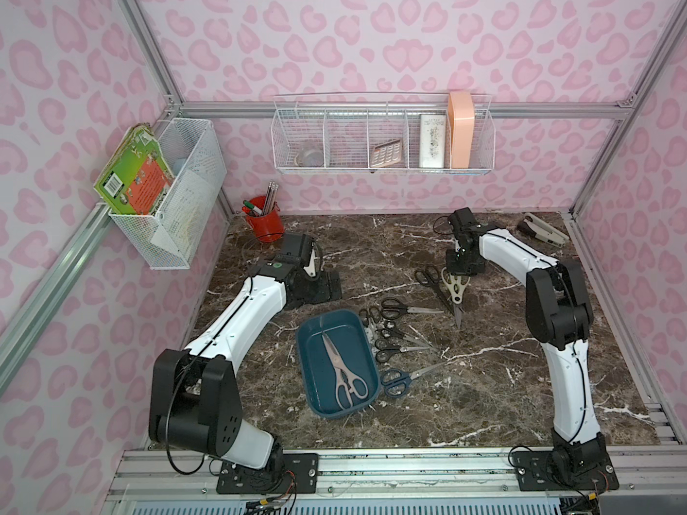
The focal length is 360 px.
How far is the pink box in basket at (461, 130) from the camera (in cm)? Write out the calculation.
Physical size: about 18.5 cm
Edge pixels: (461, 90), (461, 169)
Apparent size = 169 - 90 = 79 px
Distance = focal length * physical size / apparent size = 360 * 18.5 / 79 = 84.3 cm
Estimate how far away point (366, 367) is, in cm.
88.9
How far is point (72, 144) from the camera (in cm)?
67.2
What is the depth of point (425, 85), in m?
0.950
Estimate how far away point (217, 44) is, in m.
0.864
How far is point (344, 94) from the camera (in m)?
0.966
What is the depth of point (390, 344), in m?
0.932
